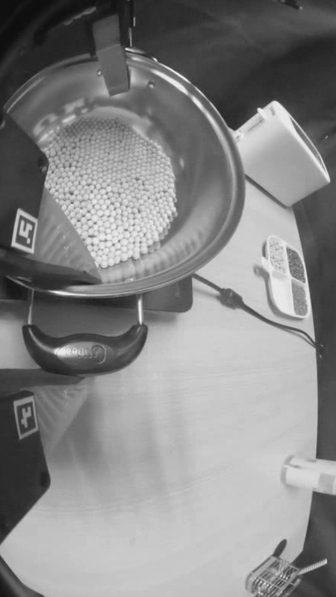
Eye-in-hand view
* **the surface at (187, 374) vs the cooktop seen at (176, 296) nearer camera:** the cooktop seen at (176, 296)
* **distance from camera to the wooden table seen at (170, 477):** 8.9 inches
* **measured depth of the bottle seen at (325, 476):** 9.1 inches
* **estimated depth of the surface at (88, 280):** 4.9 inches
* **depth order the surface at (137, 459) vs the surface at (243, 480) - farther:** the surface at (243, 480)
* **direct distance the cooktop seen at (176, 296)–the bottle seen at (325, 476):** 15.5 inches
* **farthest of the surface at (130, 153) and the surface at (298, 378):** the surface at (298, 378)
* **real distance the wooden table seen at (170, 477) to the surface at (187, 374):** 5.0 inches
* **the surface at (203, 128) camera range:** 7.7 inches
